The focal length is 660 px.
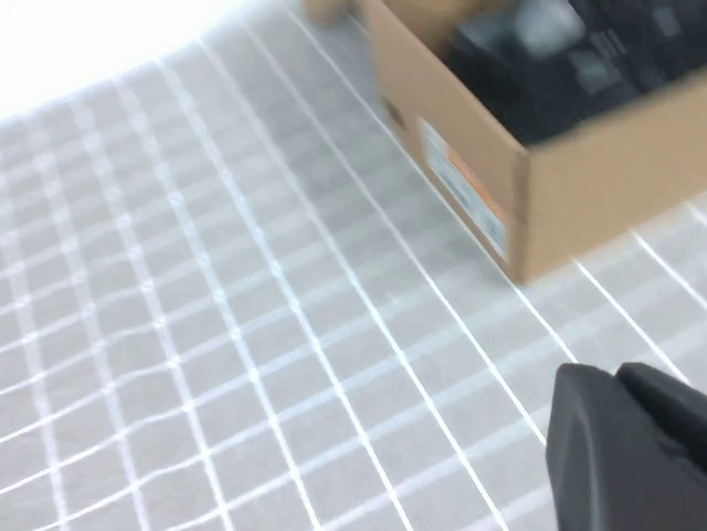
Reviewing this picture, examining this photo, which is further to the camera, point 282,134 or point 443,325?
point 282,134

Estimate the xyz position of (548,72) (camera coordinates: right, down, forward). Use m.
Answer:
(0.142, -0.145, 0.481)

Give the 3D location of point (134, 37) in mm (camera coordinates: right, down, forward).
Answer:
(-231, -256, 724)

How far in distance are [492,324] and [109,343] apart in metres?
0.280

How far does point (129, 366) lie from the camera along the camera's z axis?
19.03 inches

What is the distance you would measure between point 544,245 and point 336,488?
0.665ft

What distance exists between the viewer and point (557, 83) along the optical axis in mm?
475

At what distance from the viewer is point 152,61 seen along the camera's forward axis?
0.740 metres

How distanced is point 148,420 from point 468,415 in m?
0.213

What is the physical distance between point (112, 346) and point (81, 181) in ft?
0.673

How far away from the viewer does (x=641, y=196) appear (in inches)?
17.59

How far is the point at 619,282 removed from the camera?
446mm

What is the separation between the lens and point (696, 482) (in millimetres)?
77

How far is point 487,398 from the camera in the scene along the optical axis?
1.358 ft

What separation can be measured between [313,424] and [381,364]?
0.196ft

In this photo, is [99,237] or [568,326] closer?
[568,326]

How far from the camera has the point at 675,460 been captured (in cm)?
8.2

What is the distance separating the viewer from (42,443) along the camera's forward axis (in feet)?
1.498

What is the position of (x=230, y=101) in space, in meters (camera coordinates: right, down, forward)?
(-0.117, -0.171, 0.661)

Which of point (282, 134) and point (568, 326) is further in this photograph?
point (282, 134)

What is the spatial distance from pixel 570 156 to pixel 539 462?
17.7 centimetres
